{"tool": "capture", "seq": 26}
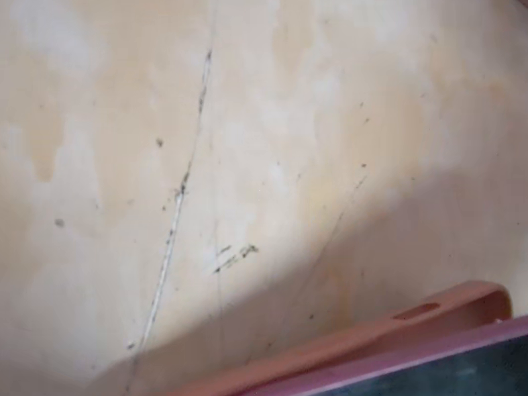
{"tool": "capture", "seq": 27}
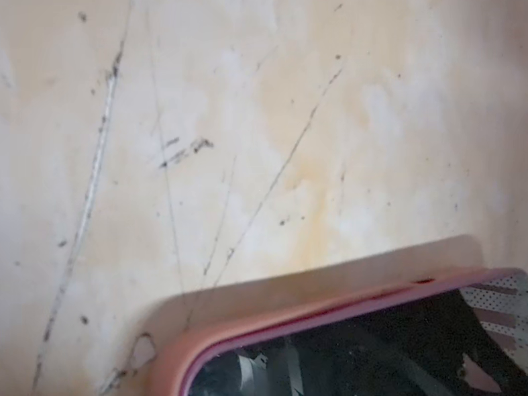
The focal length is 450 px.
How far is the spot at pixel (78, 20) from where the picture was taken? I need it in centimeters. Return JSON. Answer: {"estimate_cm": 9.3}
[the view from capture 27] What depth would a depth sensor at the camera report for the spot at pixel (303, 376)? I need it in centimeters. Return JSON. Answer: {"estimate_cm": 10.8}
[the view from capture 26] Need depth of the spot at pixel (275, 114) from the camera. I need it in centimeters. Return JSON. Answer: {"estimate_cm": 13.1}
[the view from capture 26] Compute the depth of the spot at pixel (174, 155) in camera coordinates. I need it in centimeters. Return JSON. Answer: {"estimate_cm": 10.6}
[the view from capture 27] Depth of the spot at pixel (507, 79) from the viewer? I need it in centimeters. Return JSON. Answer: {"estimate_cm": 22.1}
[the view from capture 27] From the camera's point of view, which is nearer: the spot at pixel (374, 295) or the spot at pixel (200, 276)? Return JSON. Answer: {"estimate": "spot at pixel (200, 276)"}
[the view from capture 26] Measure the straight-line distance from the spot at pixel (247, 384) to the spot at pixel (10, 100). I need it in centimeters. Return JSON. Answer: {"estimate_cm": 7.6}
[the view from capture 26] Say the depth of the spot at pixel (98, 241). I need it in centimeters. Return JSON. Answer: {"estimate_cm": 9.0}
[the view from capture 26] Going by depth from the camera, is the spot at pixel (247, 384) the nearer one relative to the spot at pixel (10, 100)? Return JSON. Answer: {"estimate": false}
